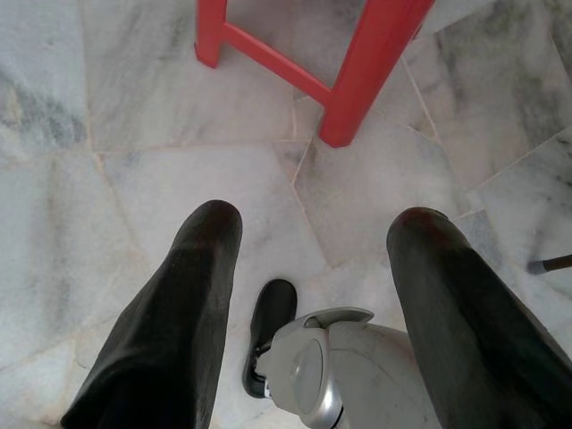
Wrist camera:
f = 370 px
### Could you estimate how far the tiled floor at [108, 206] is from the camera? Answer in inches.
24.9 inches or so.

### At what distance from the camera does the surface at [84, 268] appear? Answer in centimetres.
Looks like 61.5 centimetres.

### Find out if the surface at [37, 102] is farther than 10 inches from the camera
yes

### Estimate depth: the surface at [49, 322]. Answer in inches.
It's roughly 23.6 inches from the lens.

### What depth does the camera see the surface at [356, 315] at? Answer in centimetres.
Roughly 30.8 centimetres.

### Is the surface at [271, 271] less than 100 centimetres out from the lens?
yes

